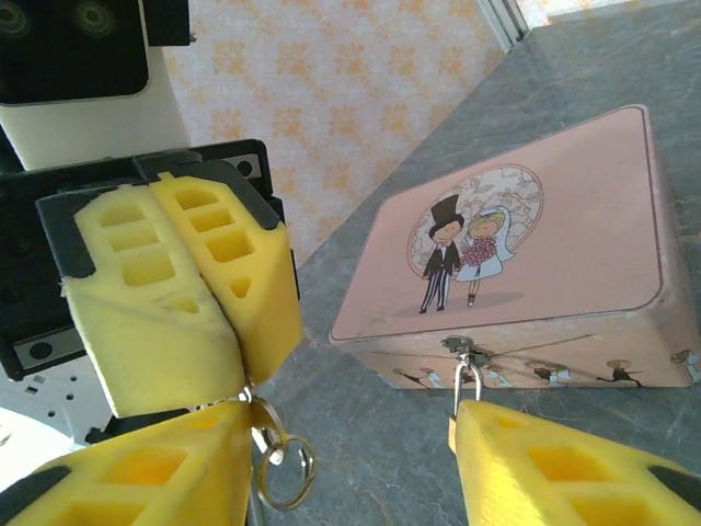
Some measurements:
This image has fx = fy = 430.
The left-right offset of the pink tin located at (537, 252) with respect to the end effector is 116 millimeters to the right.
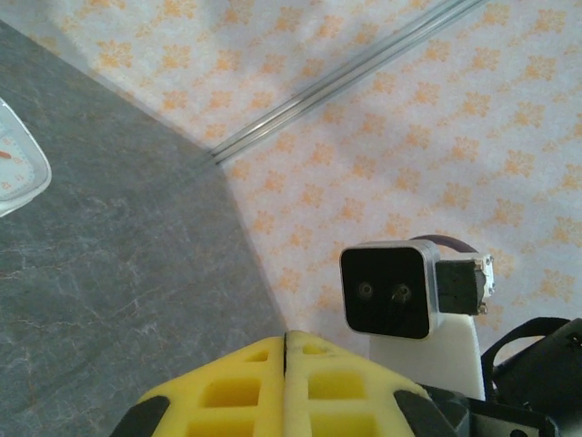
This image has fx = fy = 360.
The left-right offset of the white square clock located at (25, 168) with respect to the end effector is 209 millimeters to the left.
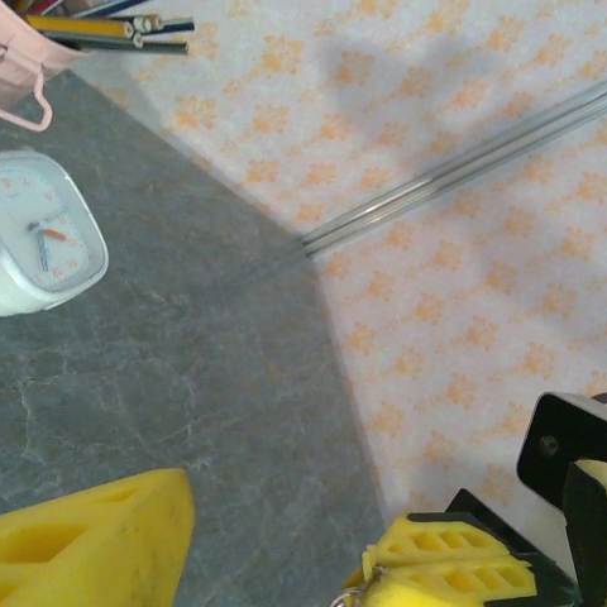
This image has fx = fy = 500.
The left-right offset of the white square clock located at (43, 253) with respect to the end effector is 205 millimeters to the left.
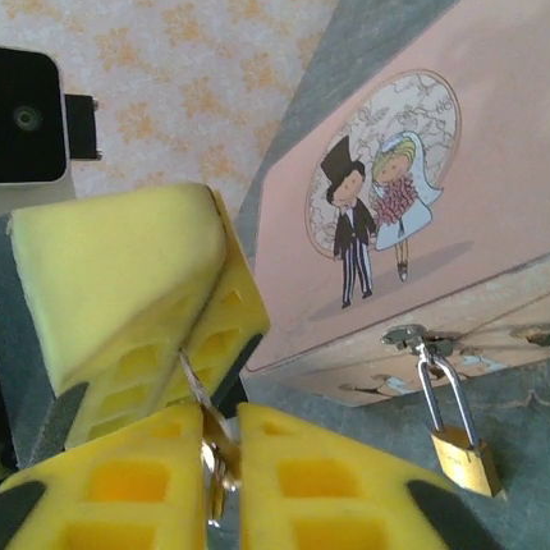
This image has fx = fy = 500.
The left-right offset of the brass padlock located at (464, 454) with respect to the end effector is 116 millimeters to the right.
